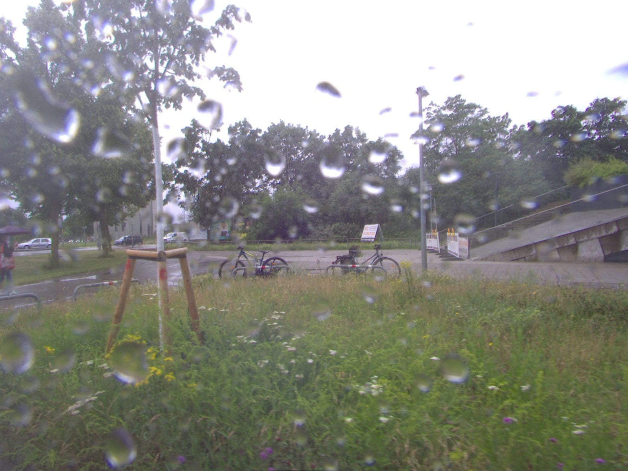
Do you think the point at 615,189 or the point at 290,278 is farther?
the point at 615,189

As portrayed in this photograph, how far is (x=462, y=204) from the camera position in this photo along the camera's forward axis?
41203mm

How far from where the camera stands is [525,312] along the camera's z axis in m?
4.69

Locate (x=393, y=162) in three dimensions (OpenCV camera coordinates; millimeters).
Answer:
(9033, -8034, 44803)

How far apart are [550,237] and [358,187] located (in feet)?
95.1

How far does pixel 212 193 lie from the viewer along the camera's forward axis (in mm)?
51322

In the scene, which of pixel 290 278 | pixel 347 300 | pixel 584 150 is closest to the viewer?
pixel 347 300

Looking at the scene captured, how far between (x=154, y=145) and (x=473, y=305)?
4.38 m

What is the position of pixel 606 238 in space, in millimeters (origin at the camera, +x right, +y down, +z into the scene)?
(9808, 105, 13532)

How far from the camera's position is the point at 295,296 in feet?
22.9

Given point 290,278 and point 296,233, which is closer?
point 290,278

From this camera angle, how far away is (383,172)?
4759 centimetres

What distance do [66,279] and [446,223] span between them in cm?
3778

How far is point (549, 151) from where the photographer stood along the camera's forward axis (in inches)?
1416

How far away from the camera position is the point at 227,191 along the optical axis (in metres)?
48.0

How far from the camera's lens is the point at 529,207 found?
127 feet

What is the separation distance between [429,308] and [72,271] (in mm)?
14398

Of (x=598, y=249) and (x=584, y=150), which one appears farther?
(x=584, y=150)

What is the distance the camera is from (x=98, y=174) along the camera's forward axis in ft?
51.2

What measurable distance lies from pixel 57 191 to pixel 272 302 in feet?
55.1

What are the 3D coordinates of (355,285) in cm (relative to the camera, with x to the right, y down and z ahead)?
(75, 88, 700)

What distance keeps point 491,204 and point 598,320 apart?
36418 millimetres

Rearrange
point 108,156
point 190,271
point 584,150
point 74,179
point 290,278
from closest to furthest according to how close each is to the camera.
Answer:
point 190,271 < point 290,278 < point 74,179 < point 108,156 < point 584,150
